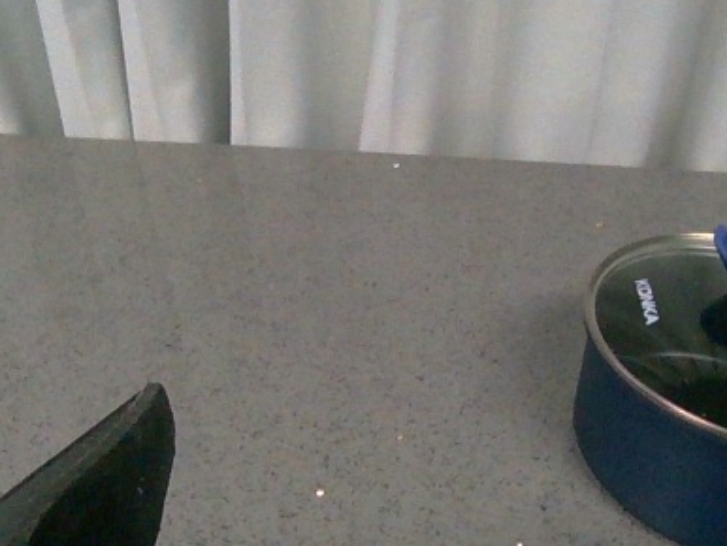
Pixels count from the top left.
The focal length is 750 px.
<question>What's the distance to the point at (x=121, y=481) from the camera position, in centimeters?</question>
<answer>8.6 cm</answer>
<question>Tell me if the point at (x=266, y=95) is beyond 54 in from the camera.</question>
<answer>no</answer>
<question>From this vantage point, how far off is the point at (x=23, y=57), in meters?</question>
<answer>0.748 m</answer>
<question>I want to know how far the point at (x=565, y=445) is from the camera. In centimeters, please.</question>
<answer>41.7 cm</answer>
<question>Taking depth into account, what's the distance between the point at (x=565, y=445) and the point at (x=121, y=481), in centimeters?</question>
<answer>36.6 cm</answer>
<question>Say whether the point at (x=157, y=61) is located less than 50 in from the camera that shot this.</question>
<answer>yes</answer>
